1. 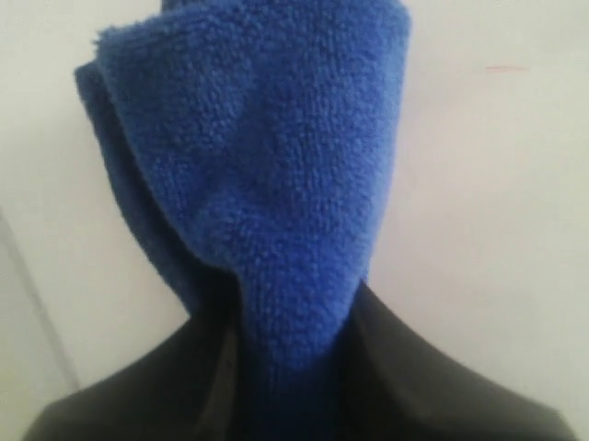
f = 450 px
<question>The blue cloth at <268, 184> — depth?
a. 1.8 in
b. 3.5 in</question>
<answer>b.</answer>
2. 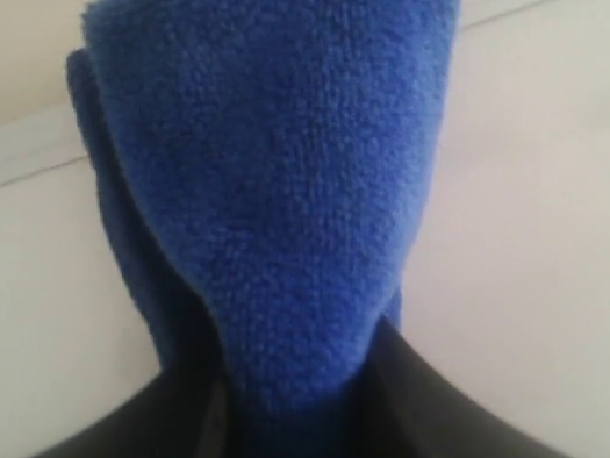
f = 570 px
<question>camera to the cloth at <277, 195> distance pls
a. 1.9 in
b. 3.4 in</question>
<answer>b.</answer>
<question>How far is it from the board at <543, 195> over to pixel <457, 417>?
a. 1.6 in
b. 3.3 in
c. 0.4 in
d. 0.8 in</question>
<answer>b.</answer>
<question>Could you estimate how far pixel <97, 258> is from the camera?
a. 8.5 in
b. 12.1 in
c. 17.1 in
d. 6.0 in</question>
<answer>d.</answer>
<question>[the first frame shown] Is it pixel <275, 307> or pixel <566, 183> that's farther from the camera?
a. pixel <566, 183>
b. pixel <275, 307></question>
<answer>a.</answer>
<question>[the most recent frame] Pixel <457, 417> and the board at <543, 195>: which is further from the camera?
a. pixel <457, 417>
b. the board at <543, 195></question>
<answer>b.</answer>
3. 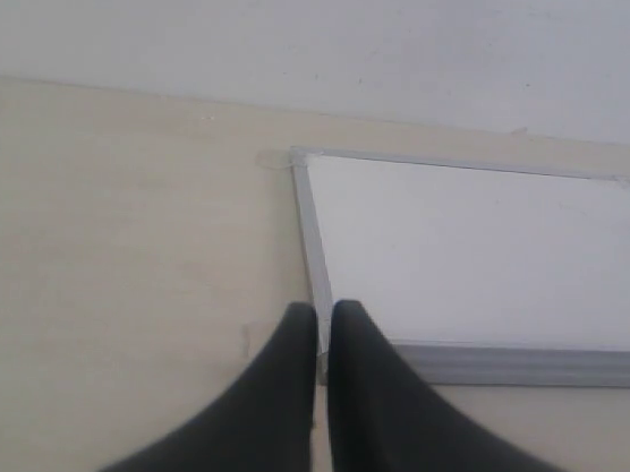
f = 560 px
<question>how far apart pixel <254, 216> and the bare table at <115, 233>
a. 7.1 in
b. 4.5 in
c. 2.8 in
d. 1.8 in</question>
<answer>b.</answer>
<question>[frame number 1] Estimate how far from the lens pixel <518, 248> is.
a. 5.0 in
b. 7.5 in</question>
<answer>a.</answer>
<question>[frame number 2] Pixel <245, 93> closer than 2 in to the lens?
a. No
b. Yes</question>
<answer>a.</answer>
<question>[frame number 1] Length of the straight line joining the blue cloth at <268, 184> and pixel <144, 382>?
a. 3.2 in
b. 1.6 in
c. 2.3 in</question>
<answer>b.</answer>
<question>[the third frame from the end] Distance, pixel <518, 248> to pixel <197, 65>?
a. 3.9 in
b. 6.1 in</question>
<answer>a.</answer>
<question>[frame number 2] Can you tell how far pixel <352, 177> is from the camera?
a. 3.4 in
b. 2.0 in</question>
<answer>a.</answer>
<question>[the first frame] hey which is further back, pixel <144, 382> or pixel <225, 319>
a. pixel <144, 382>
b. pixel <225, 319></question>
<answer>b.</answer>
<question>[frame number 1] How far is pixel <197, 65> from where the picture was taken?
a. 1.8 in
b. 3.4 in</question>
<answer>b.</answer>
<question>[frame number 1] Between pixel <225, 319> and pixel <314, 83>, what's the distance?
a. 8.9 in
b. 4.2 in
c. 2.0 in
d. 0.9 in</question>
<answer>c.</answer>
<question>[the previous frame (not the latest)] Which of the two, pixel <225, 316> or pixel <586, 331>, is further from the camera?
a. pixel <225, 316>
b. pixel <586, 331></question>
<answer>b.</answer>
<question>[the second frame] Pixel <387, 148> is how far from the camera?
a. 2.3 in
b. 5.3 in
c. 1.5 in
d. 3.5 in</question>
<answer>d.</answer>
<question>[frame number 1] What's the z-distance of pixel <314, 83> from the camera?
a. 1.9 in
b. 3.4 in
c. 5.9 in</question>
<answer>b.</answer>
